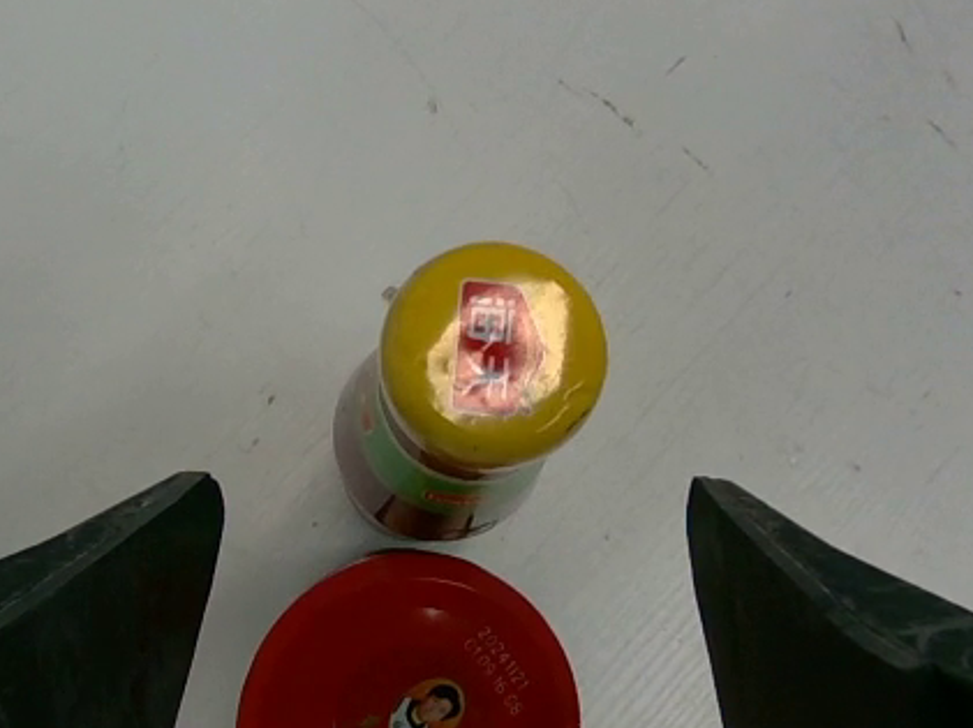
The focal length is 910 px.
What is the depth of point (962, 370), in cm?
34.3
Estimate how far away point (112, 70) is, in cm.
32.3
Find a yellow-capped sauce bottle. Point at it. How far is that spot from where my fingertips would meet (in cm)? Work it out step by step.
Where the fingertips would meet: pixel (449, 499), depth ≈ 14.9 cm
Yellow-capped sauce bottle: pixel (486, 370), depth ≈ 12.8 cm
Forward = object depth - fingertip depth = 12.8 - 14.9 = -2.1 cm
Right of the fingertips ≈ 0.6 cm
Down from the fingertips ≈ -2.0 cm
Total distance = sqrt(forward^2 + right^2 + down^2) = sqrt((-2.1)^2 + 0.6^2 + (-2.0)^2) = 3.0 cm
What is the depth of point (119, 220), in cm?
31.4
